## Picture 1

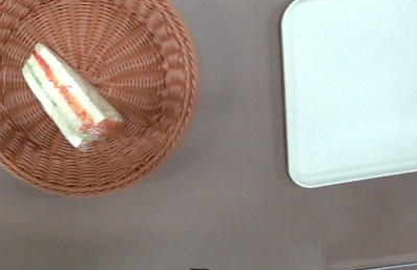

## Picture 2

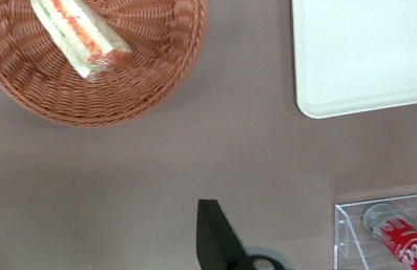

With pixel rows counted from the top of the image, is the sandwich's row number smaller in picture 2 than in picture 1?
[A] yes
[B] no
A
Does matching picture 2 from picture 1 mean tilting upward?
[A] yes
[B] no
B
